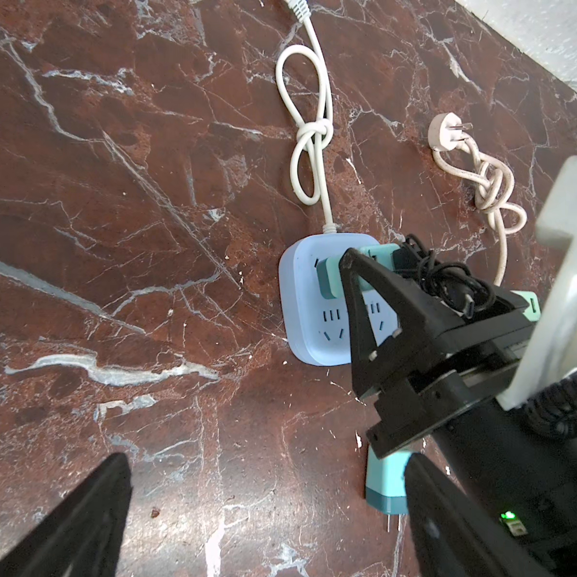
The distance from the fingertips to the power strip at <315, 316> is sixteen centimetres.
